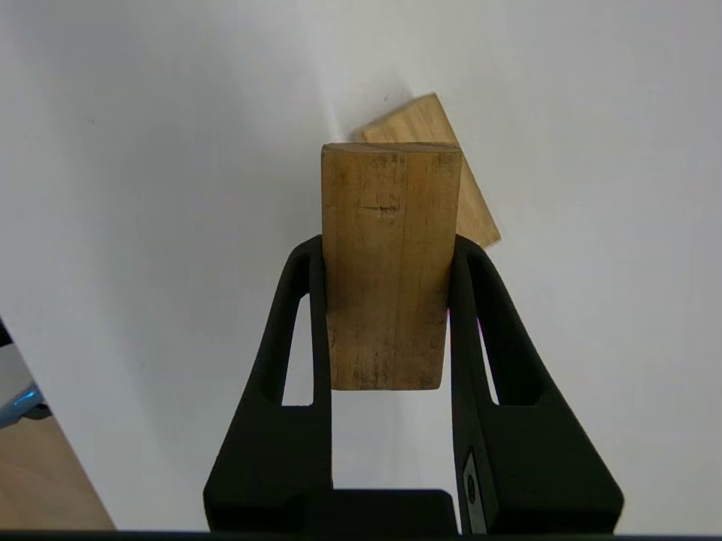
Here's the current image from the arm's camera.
Find the difference in distance from the camera, the arched block at 414,124 versus point 419,224.
[a] 60 mm
[b] 101 mm
Answer: a
Okay, point 398,261 versus point 161,264: which one's closer to the camera?
[a] point 161,264
[b] point 398,261
Answer: b
What's the range from the camera to point 107,290?
[a] 208 mm
[b] 415 mm
[c] 830 mm
[d] 1659 mm
Answer: a
